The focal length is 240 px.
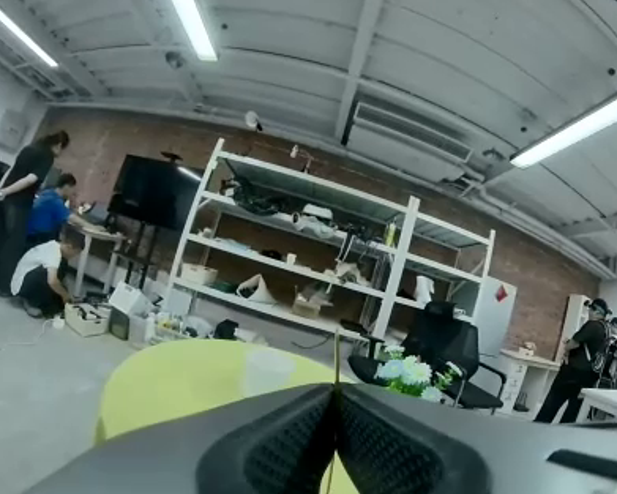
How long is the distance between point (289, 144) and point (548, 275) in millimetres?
4860

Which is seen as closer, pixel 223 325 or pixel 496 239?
pixel 223 325

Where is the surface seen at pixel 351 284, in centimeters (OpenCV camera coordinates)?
(39.6, 35.3, 218.9)

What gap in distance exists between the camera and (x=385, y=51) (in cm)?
180.4

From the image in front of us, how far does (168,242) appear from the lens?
2929 millimetres

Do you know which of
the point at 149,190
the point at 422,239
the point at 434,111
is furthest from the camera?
the point at 422,239

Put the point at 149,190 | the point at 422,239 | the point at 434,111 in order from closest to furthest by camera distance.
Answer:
the point at 434,111, the point at 149,190, the point at 422,239

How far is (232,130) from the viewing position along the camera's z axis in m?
3.196

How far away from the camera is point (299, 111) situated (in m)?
3.143

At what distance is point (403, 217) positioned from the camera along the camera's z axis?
2556 millimetres

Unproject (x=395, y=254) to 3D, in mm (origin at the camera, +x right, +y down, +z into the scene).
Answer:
(844, 70, 2237)

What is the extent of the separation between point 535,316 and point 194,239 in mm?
5141

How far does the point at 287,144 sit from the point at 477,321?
3.268 metres

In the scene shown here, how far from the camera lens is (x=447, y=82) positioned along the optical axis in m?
1.851

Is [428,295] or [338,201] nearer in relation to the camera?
[428,295]

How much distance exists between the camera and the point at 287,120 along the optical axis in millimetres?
3301

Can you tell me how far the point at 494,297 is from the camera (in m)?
2.275

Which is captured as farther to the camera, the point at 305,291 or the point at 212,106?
the point at 212,106

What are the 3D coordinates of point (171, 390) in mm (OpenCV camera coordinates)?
(-270, 269, 386)

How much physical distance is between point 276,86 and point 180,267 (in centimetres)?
241.5

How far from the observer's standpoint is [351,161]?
3.176m

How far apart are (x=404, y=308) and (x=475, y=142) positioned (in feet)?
7.471

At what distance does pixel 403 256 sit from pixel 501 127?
1.850 meters
